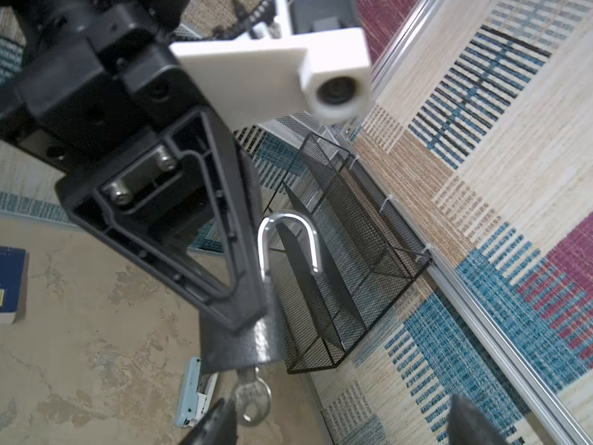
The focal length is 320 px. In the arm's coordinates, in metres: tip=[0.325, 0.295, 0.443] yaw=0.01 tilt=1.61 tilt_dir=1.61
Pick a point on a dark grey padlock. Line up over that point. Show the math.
Dark grey padlock: at (244, 342)
Going straight down, the gripper lands: below the picture
Error right in the picture ≈ -0.030 m
Error up in the picture ≈ 0.028 m
Picture right, in the arm's axes = (cos(yaw), sin(yaw)) = (cos(0.01), sin(0.01)) = (1.000, 0.010)
Picture up, in the arm's axes = (-sin(yaw), cos(yaw)) = (-0.010, 1.000)
Move = error right × picture right + error up × picture up = -0.030 × (1.000, 0.010) + 0.028 × (-0.010, 1.000) = (-0.030, 0.028) m
New position = tip + move = (0.325, 0.295) + (-0.030, 0.028) = (0.295, 0.323) m
Distance to move = √((-0.030)² + 0.028²) = 0.041 m
Lined up before the move (within 0.02 m)? 0.041 ≥ 0.02, so no
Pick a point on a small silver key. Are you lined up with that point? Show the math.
Small silver key: at (253, 393)
Going straight down, the gripper lands: below the picture
Error right in the picture ≈ -0.016 m
Error up in the picture ≈ 0.024 m
Picture right, in the arm's axes = (cos(yaw), sin(yaw)) = (cos(0.01), sin(0.01)) = (1.000, 0.010)
Picture up, in the arm's axes = (-sin(yaw), cos(yaw)) = (-0.010, 1.000)
Move = error right × picture right + error up × picture up = -0.016 × (1.000, 0.010) + 0.024 × (-0.010, 1.000) = (-0.016, 0.024) m
New position = tip + move = (0.325, 0.295) + (-0.016, 0.024) = (0.309, 0.319) m
Distance to move = √((-0.016)² + 0.024²) = 0.029 m
Lined up (within 0.02 m)? 0.029 ≥ 0.02, so no
